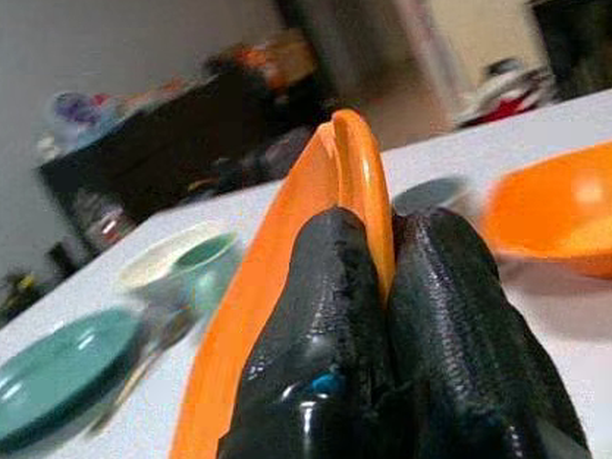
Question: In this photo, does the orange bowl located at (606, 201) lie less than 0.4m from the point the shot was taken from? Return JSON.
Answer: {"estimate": false}

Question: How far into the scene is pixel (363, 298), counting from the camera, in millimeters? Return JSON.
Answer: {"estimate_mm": 72}

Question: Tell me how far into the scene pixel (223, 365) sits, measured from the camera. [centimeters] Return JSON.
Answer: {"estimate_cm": 24.7}

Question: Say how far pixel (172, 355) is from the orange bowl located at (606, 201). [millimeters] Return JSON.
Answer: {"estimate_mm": 478}

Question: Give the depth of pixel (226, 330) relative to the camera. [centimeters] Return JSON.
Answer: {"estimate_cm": 25.3}

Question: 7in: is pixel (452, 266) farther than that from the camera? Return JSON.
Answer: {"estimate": false}

